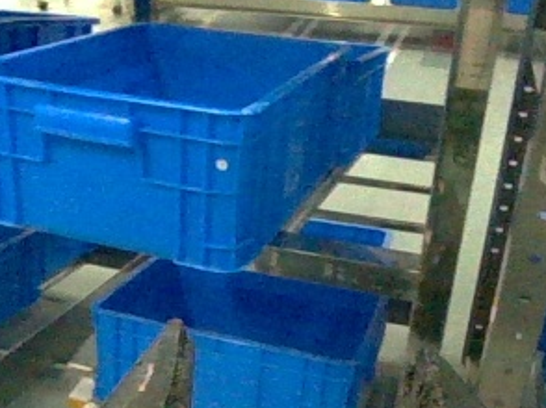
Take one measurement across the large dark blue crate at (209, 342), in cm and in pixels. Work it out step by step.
True span ~ 42.1 cm
Endpoints: (95, 315), (366, 381)
Span in pixels = sqrt((366 - 95)**2 + (381 - 315)**2) = 279 px
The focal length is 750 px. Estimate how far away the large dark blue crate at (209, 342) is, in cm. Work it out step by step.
Distance = focal length * true span / span in pixels = 750 * 42.1 / 279 = 113.2 cm
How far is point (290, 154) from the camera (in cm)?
80.5
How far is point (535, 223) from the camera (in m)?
0.743
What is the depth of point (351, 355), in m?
1.310
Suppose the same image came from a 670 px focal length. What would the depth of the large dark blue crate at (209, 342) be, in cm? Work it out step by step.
Distance = focal length * true span / span in pixels = 670 * 42.1 / 279 = 101.1 cm
